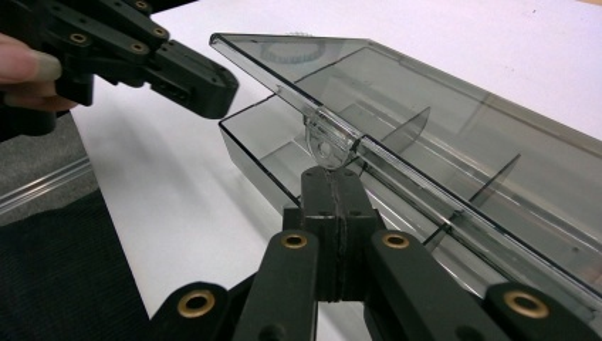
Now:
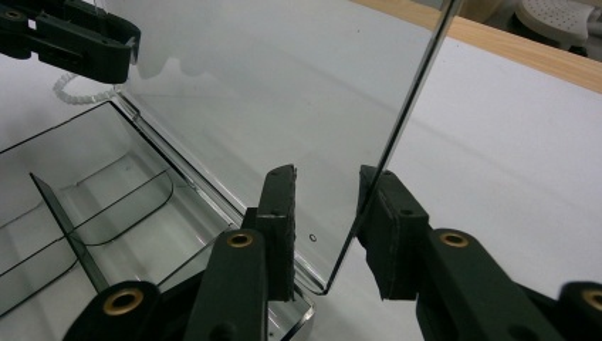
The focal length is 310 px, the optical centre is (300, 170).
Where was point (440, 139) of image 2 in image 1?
out of view
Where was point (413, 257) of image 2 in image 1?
on the gripper
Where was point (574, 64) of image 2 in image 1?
out of view
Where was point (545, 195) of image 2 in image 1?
out of view
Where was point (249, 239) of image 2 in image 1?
on the gripper
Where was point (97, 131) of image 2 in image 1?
[350, 75]
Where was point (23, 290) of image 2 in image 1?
hidden
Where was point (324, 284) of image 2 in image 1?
out of view
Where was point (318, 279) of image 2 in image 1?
out of view
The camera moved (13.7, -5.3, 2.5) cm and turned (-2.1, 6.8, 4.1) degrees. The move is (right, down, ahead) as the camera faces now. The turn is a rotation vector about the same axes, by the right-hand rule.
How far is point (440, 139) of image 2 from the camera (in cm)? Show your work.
Same point in image 1: out of view, so can't triangulate
Estimated depth ≈ 22.6 cm
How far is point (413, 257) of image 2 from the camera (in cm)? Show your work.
Same point in image 1: it moves with the camera, so can't triangulate
Estimated depth ≈ 7.3 cm
